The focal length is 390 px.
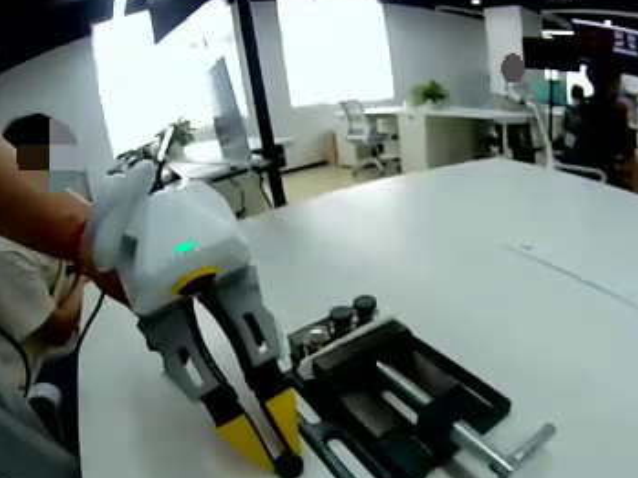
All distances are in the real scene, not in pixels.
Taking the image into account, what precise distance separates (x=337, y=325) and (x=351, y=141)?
13.827 ft

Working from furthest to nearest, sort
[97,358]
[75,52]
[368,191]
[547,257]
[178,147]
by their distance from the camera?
[75,52]
[178,147]
[368,191]
[547,257]
[97,358]

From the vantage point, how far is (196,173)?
0.849 m

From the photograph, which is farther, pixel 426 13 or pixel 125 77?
pixel 426 13

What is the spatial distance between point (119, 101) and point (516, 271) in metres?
4.486

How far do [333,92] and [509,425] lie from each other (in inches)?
195.83

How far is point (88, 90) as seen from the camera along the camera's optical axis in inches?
141.30

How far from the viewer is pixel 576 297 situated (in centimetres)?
37.9

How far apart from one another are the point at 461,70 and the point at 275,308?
6023 mm

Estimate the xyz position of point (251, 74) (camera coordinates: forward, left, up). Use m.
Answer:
(0.947, 0.176, 0.441)

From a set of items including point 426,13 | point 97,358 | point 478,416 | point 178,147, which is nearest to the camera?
point 478,416

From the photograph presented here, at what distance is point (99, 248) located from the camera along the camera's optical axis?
17.7 centimetres

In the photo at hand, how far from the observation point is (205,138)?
422.8cm

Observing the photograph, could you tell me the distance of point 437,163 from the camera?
3.748 m

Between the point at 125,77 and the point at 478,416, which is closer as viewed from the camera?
the point at 478,416

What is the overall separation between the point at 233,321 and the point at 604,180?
2252mm

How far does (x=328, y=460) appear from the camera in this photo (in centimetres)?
22.7

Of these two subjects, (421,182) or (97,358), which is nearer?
(97,358)

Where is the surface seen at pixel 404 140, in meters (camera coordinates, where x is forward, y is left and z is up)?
(3.880, -0.864, 1.054)

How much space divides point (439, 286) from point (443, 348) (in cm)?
11.9

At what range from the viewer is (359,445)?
234mm

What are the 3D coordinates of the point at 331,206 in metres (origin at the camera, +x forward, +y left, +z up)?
(0.797, -0.026, 0.068)

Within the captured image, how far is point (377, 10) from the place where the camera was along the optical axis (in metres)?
4.657
